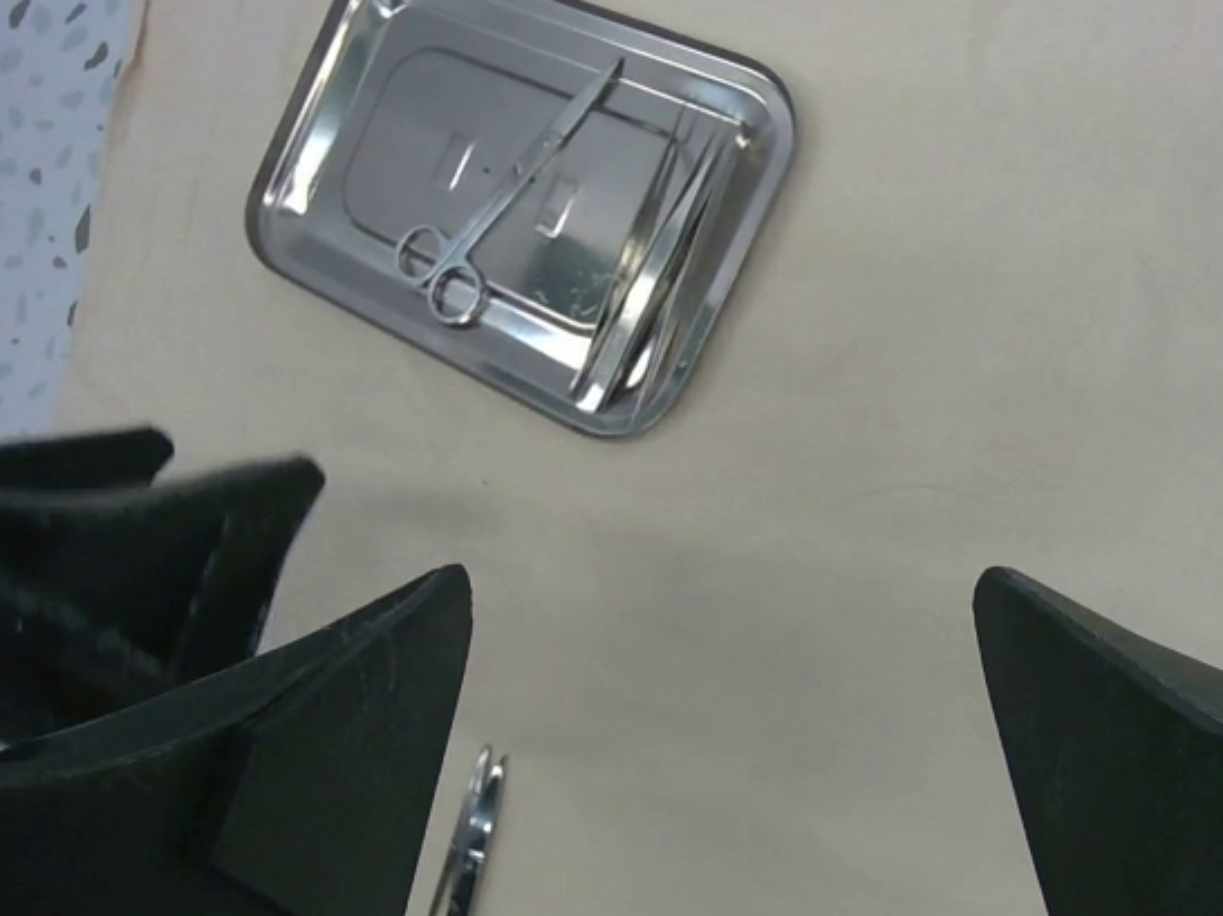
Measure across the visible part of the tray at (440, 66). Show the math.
Actual span ≈ 16.7 cm
Opposite edges: (432, 355), (596, 9)
Span in pixels = √((596 - 432)² + (355 - 9)²) = 383 px
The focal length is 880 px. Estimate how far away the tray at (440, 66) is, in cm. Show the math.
Distance from the camera = focal length · actual span / span in pixels = 880 · 16.7 / 383 = 38.4 cm
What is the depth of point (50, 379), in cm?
47.4
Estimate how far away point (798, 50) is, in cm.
35.3
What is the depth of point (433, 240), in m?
0.397
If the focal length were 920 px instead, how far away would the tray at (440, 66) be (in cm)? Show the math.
Distance from the camera = focal length · actual span / span in pixels = 920 · 16.7 / 383 = 40.1 cm
